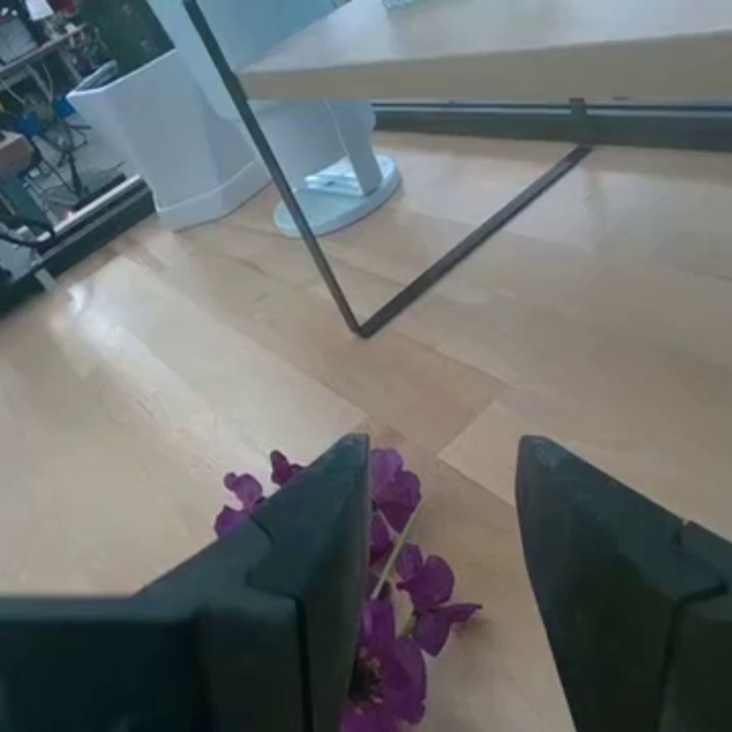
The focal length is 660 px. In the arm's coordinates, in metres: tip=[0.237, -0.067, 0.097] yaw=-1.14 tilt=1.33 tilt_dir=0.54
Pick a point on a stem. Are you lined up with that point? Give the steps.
Stem: at (387, 562)
Where the gripper would land if lowered straight down: below the picture
Error right in the picture ≈ -0.047 m
Error up in the picture ≈ 0.059 m
Picture right, in the arm's axes = (cos(yaw), sin(yaw)) = (cos(-1.14), sin(-1.14)) = (0.418, -0.909)
Picture up, in the arm's axes = (-sin(yaw), cos(yaw)) = (0.909, 0.418)
Move = error right × picture right + error up × picture up = -0.047 × (0.418, -0.909) + 0.059 × (0.909, 0.418) = (0.034, 0.067) m
Target = tip + move = (0.237, -0.067) + (0.034, 0.067) = (0.271, 0.000) m
Length of the move = √(0.034² + 0.067²) = 0.075 m
Lined up (within 0.02 m)? 0.075 ≥ 0.02, so no
